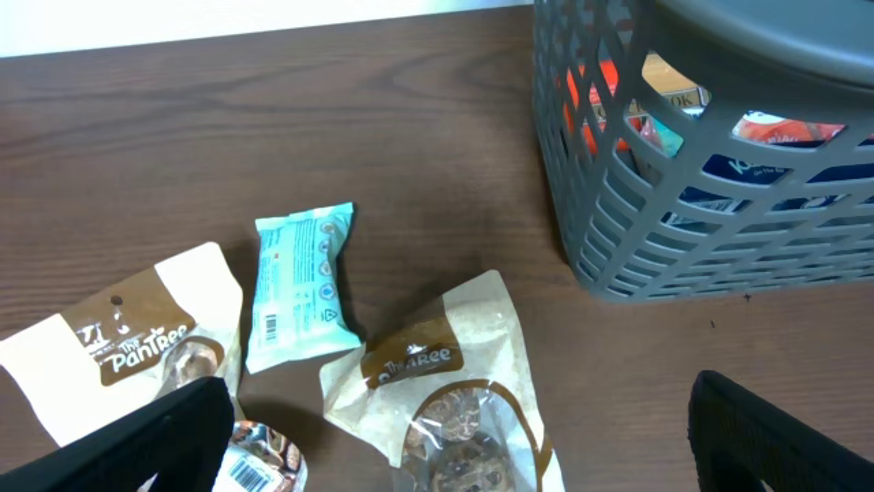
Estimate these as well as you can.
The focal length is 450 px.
### If an object at the centre and the teal packet @ (298,327) were listed from right to left, would the teal packet @ (298,327) be listed after or before the centre object?
A: before B: after
B

### If the teal packet @ (298,327) were removed, would the number of items to the left of the gripper, from the camera's view, go down?
A: yes B: no
A

